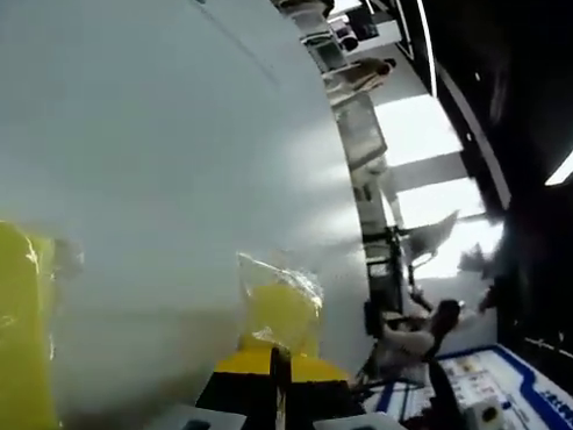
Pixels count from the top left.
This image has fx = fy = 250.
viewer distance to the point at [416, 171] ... 371.1 cm.
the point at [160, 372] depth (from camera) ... 11.7 cm.
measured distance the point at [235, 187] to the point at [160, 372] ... 17.3 cm.
